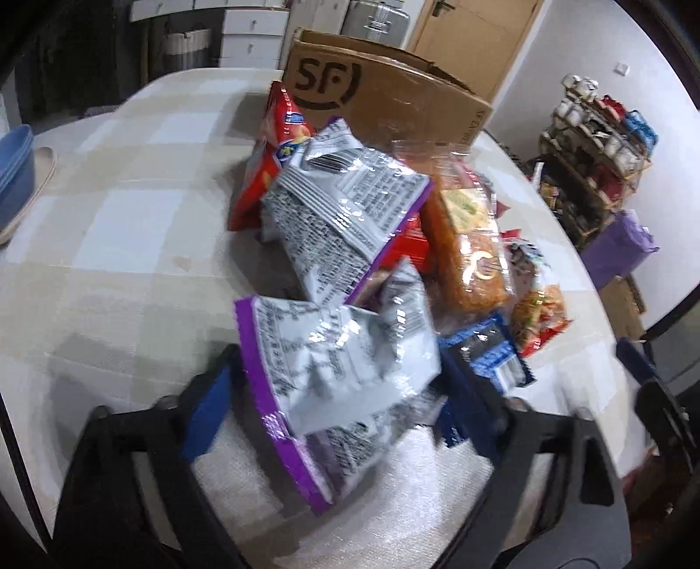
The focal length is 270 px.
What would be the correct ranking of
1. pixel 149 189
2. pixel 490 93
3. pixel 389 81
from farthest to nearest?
pixel 490 93, pixel 389 81, pixel 149 189

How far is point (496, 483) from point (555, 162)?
2.583 m

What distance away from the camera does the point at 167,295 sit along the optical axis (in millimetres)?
119

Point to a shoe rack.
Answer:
(600,140)

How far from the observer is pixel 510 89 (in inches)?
86.24

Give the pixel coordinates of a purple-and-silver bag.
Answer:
[332, 350]

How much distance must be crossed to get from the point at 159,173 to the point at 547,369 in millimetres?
347

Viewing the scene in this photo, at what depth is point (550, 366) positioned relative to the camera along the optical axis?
15.9 centimetres

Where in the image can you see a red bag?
(266, 144)

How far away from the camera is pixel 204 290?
12.7 centimetres

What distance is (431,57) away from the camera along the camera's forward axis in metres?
1.958

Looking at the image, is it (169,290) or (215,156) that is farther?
(215,156)

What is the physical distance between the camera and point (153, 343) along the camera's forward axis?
0.104 m

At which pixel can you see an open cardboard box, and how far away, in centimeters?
[385,101], 21.2 centimeters

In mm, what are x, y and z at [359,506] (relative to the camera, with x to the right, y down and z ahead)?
(7, 99, 84)

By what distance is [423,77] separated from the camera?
19.2 cm

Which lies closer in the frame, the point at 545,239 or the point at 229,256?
the point at 229,256

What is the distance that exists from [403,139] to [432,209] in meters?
0.130

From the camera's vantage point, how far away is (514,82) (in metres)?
2.097

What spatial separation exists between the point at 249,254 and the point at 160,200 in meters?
0.087

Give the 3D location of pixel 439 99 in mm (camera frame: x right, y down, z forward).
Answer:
(95, -174, 211)
